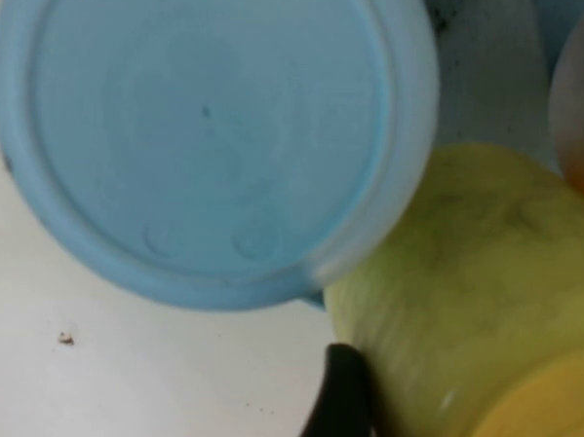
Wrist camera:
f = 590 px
camera to the point at 109,336 distance pls
No need to be exact.
26 centimetres
What's the distance from my viewpoint to the point at 81,415? No need to be exact.
27 centimetres
Looking at this photo, what's the depth of the point at 200,384? No need to be exact.
27 centimetres
Guess how far the point at 350,403 is from the lens. No need to be exact.
9 centimetres
The point at 487,85 — depth? No need to be exact.
22 centimetres
